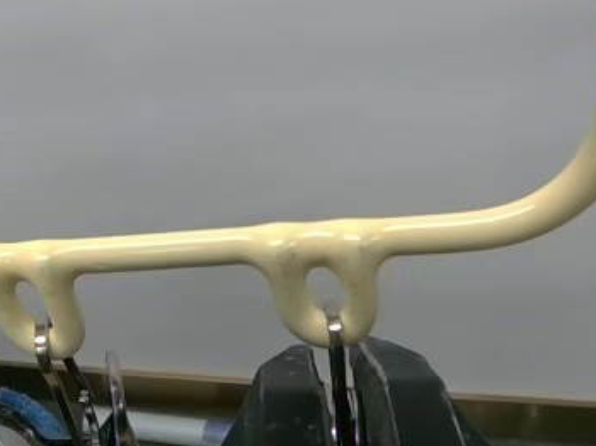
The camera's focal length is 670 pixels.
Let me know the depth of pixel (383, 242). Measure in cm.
9.7 centimeters.
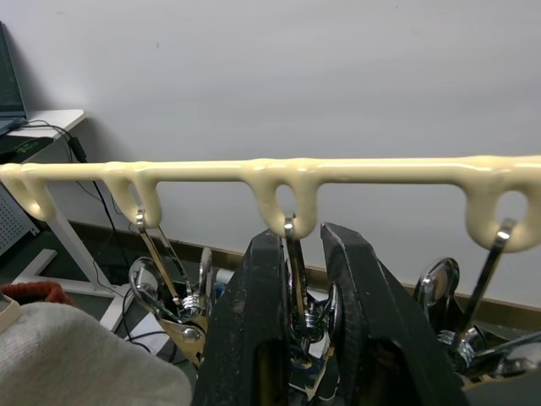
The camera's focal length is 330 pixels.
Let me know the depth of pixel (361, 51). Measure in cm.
61.9 centimeters.
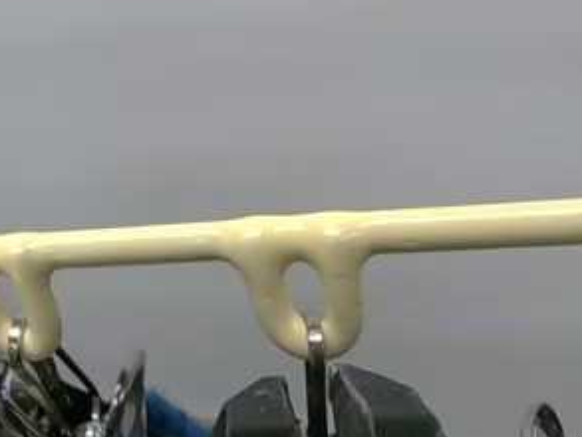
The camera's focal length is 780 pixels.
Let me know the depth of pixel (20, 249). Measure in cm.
12.5 centimeters.
